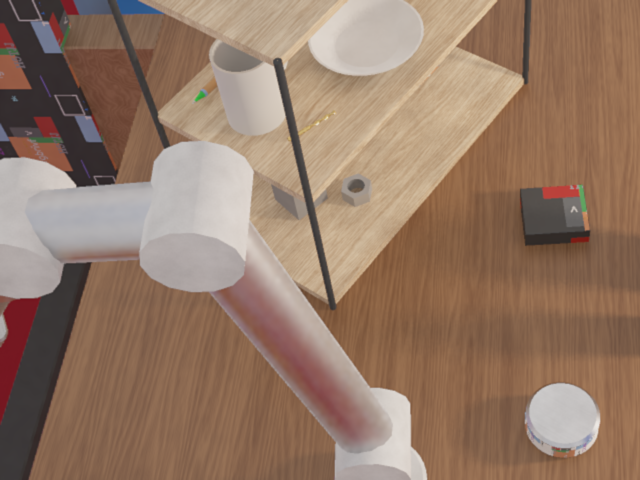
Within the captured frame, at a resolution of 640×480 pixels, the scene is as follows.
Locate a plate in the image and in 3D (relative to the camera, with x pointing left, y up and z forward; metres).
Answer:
[368,37], at (-0.062, 0.257, 1.360)

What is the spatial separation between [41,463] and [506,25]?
94.8cm

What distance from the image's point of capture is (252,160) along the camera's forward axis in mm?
1272

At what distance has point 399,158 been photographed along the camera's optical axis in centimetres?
153.4

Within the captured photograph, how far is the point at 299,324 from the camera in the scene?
0.928 m

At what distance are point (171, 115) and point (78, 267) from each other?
110.4cm

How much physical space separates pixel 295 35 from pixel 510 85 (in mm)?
606

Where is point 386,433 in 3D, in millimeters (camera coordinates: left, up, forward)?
(-69, -200, 1109)

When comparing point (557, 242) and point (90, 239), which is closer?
point (90, 239)

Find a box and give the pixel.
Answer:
(554, 215)

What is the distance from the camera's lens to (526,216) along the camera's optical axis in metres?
1.428

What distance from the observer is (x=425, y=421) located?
130.5 cm

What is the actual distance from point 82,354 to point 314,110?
45.3 cm

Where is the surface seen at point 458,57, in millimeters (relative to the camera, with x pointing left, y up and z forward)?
(-211, 278, 1633)

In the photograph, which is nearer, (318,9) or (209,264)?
(209,264)

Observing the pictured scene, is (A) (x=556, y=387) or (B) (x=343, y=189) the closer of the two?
(A) (x=556, y=387)

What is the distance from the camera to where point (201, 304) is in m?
1.447

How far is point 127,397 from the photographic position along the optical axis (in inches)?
54.26

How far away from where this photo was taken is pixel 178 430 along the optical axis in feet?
4.401
